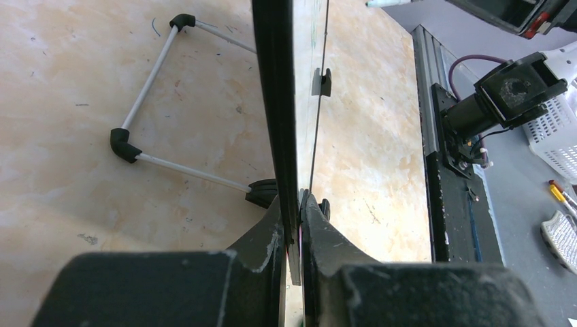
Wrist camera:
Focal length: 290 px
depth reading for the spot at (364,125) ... 371 millimetres
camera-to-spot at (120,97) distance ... 212 millimetres
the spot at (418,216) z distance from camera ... 351 millimetres
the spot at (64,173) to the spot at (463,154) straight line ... 497 millimetres
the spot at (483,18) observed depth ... 260 millimetres
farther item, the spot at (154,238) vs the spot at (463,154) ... the spot at (463,154)
